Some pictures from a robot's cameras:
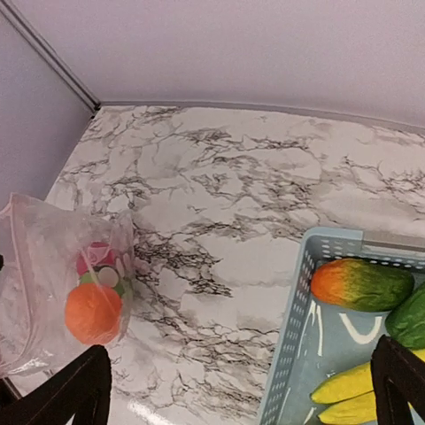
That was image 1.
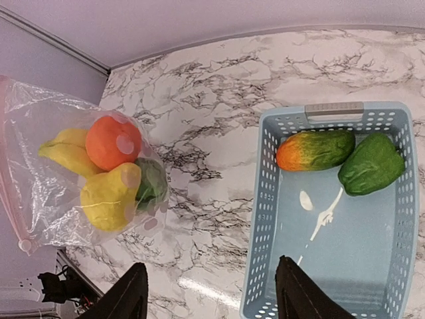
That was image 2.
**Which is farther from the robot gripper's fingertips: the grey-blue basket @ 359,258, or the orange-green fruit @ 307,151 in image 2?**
grey-blue basket

